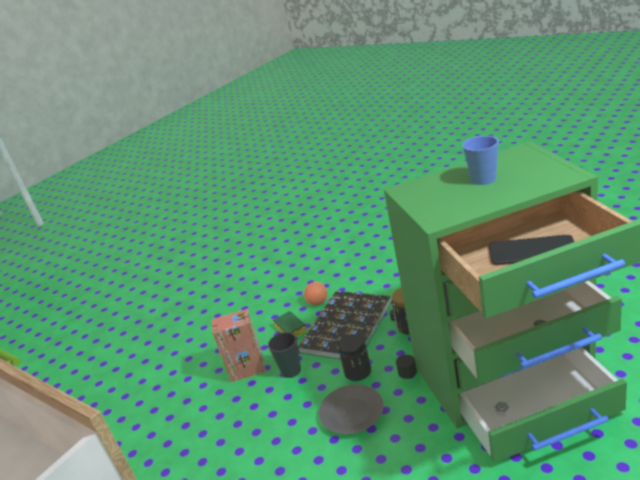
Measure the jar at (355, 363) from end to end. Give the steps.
True span ≈ 10.8 cm
Edge pixels: (349, 335), (360, 380)
Span in pixels = √((360 − 349)² + (380 − 335)²) = 46 px
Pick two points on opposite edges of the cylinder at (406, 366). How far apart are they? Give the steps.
True span ≈ 5.5 cm
Edge pixels: (404, 354), (408, 378)
Span in pixels = √((408 − 404)² + (378 − 354)²) = 24 px
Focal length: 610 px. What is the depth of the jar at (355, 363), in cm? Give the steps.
Distance = focal length × true span ÷ span in pixels = 610 × 10.8 ÷ 46 = 143.2 cm
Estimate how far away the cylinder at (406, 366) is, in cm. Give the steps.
Distance = focal length × true span ÷ span in pixels = 610 × 5.5 ÷ 24 = 139.8 cm
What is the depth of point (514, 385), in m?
1.32
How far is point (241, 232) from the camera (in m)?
2.25
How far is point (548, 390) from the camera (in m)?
1.29
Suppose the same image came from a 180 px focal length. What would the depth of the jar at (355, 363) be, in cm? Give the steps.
Distance = focal length × true span ÷ span in pixels = 180 × 10.8 ÷ 46 = 42.3 cm
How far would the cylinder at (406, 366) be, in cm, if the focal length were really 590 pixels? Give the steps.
Distance = focal length × true span ÷ span in pixels = 590 × 5.5 ÷ 24 = 135.2 cm
